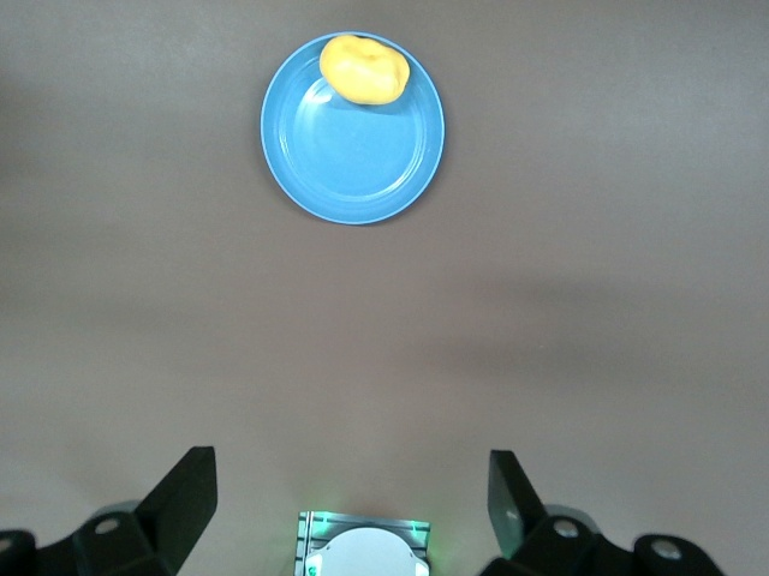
From the jaws, the plate at (355, 149) is off to the left as seen in the photo.
The vertical direction in the image that takes the gripper toward the plate at (355, 149) is up.
